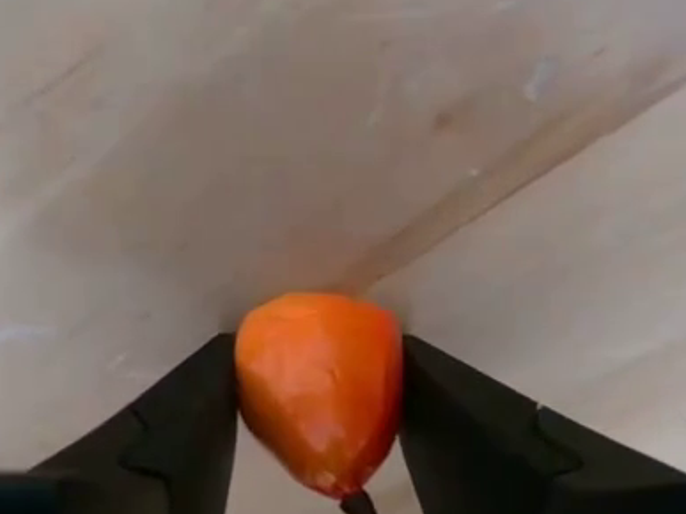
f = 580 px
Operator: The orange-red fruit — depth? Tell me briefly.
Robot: Around 8.5 centimetres.
